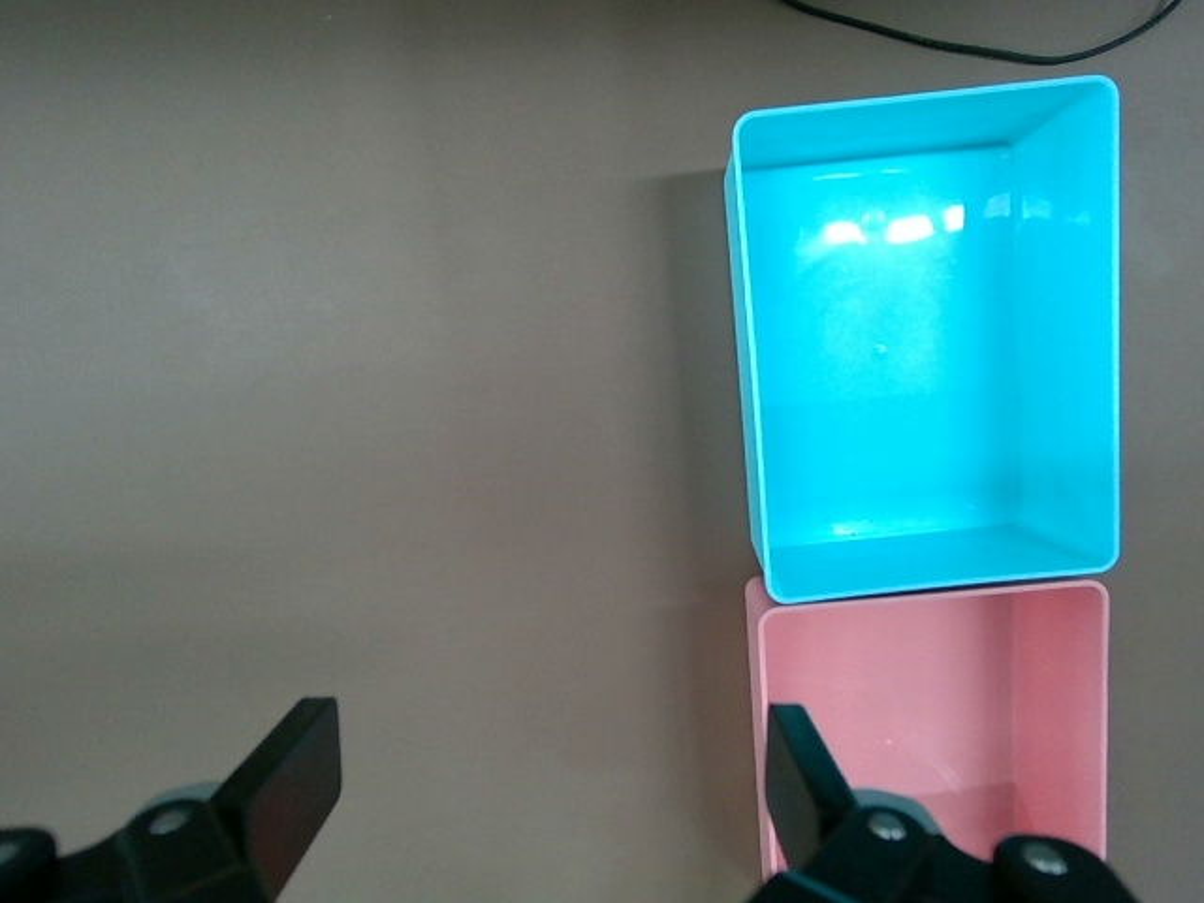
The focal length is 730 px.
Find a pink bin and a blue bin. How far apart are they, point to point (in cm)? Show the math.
Pink bin: at (960, 700), depth ≈ 60.3 cm
Blue bin: at (926, 239), depth ≈ 56.0 cm
Gap across the image ≈ 37.5 cm
Depth gap = 60.3 - 56.0 = 4.3 cm
Straight-line distance = sqrt(gap across the image^2 + depth gap^2) = sqrt(37.5^2 + 4.3^2) = 37.7 cm
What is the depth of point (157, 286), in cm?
56.6
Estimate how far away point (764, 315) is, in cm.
56.8
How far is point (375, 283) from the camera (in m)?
0.56
